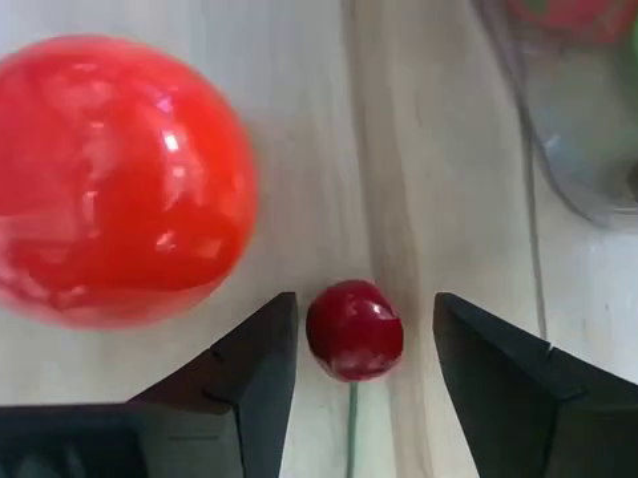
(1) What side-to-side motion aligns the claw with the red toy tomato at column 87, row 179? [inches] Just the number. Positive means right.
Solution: -1.9
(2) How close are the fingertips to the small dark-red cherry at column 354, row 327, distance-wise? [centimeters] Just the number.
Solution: 1.2
